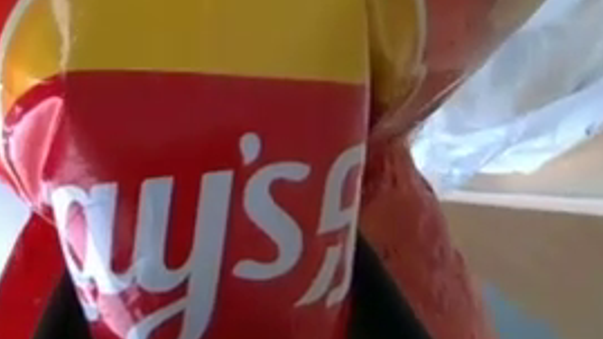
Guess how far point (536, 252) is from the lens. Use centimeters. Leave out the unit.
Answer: 123.5
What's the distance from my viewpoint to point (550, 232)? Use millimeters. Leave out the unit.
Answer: 1242
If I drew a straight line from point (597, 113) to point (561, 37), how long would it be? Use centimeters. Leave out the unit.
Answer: 19.9
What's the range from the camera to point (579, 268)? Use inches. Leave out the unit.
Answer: 49.5
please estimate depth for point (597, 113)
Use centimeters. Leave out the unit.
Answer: 51.7
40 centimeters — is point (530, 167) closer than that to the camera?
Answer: nope
